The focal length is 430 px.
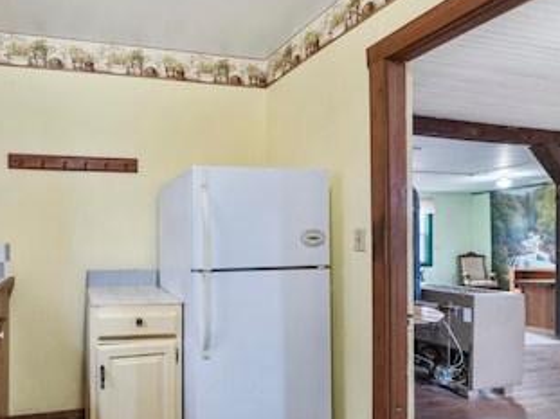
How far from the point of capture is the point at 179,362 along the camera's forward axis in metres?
1.98

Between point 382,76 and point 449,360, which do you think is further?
point 449,360

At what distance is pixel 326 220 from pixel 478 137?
8.24 feet

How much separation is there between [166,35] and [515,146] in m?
3.89

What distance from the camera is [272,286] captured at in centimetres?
205

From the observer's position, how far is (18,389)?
2141 mm

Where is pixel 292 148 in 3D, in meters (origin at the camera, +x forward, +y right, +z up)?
(2.75, 0.03, 0.36)

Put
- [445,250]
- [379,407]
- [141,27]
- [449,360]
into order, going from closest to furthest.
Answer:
1. [379,407]
2. [141,27]
3. [449,360]
4. [445,250]

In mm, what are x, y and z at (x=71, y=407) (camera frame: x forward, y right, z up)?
(2269, -1258, -1204)

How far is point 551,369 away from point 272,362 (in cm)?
342

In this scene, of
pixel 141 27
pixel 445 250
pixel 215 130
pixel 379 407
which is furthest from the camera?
pixel 445 250

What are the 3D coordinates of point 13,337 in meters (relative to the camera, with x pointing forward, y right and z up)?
(2.16, -1.57, -0.76)

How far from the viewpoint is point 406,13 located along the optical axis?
2.04 metres

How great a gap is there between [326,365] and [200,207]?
100 centimetres

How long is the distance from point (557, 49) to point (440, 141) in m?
2.04

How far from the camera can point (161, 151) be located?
2683 mm

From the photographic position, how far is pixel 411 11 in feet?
6.62

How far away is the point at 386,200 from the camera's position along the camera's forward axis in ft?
6.64

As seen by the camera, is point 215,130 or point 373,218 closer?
point 373,218

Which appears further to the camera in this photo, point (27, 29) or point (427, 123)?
point (427, 123)

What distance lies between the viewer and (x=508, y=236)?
29.6 ft

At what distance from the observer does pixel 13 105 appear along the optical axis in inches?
88.8

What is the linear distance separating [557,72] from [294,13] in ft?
5.55
